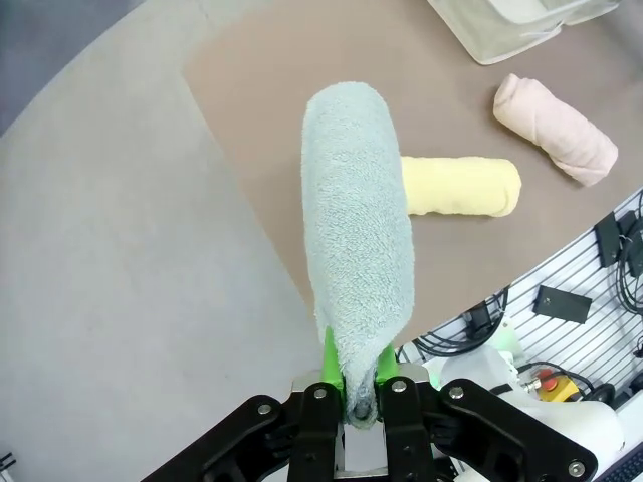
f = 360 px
**Question:** How much distance separates the camera from the grey floor at (121,301)? Use centimeters. A rough figure will do.
**Answer:** 154 centimetres

**Question:** depth of the teal towel at (357,220)
Use centimeters. A rough figure will do.
**Answer:** 13 centimetres

**Question:** Let me know the depth of pixel (402,289). Use centimeters. A rough figure will do.
**Answer:** 13 centimetres

**Question:** Relative to the camera, is pixel (13,212) nearer than pixel (562,371)?
**Answer:** No

**Question:** Given pixel (194,419) and pixel (367,362), return the one closer to the camera.
**Answer:** Pixel (367,362)

